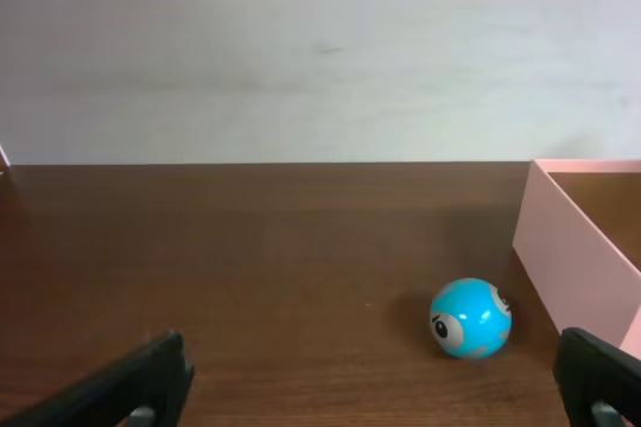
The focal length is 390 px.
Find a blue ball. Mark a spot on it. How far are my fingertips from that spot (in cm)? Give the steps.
Where the fingertips would meet: pixel (372, 350), depth ~ 9.5 cm
Blue ball: pixel (471, 316), depth ~ 26.5 cm
Forward = object depth - fingertip depth = 26.5 - 9.5 = 17.0 cm
Right of the fingertips ~ 6.6 cm
Down from the fingertips ~ 3.6 cm
Straight-line distance = sqrt(forward**2 + right**2 + down**2) = sqrt(17.0**2 + 6.6**2 + 3.6**2) = 18.6 cm
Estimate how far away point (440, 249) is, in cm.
41.7
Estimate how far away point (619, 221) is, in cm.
40.2
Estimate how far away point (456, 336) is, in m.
0.266
